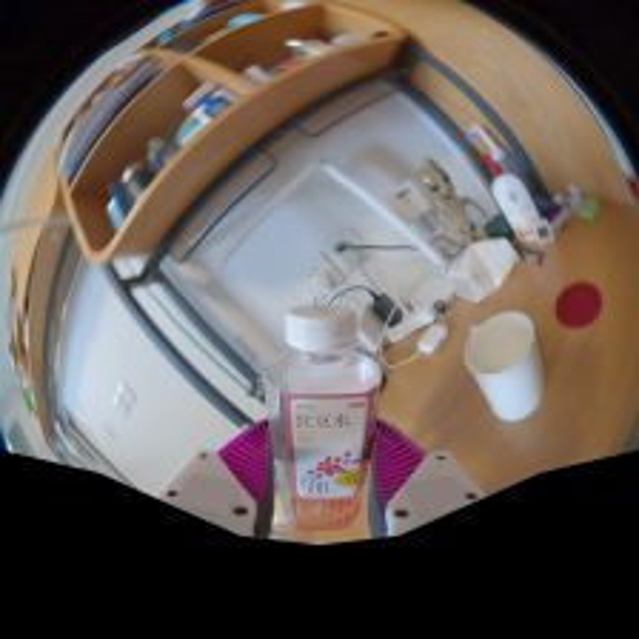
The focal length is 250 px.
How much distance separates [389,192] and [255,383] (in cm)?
51.9

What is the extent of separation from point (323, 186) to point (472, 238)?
353 mm

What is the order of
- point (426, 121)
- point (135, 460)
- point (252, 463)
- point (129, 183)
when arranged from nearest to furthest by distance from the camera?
point (252, 463)
point (129, 183)
point (426, 121)
point (135, 460)

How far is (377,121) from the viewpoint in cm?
48.0

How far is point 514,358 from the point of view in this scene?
15.3 centimetres

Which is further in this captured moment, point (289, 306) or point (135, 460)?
point (135, 460)

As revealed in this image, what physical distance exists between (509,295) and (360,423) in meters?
0.37

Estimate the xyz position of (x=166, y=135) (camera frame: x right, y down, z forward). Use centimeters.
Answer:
(-33.9, -40.4, 34.6)

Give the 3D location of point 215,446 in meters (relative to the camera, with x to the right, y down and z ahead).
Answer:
(-0.348, 0.424, 0.695)

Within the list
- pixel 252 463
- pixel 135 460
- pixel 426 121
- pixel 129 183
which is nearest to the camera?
pixel 252 463

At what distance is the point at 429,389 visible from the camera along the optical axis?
328 millimetres

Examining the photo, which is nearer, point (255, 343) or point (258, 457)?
point (258, 457)

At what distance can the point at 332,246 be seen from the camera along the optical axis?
0.56m

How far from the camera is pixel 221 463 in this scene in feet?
0.30

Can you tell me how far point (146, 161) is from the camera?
0.32m

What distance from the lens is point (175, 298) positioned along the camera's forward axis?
53.5 cm

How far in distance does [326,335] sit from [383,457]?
6.5cm

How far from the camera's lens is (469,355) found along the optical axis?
206mm

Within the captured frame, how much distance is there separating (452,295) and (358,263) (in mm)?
226

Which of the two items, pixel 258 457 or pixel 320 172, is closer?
pixel 258 457

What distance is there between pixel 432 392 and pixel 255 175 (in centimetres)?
57.9

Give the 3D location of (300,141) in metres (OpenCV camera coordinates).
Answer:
(-0.047, -0.433, 0.495)

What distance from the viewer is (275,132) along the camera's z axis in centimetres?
38.0
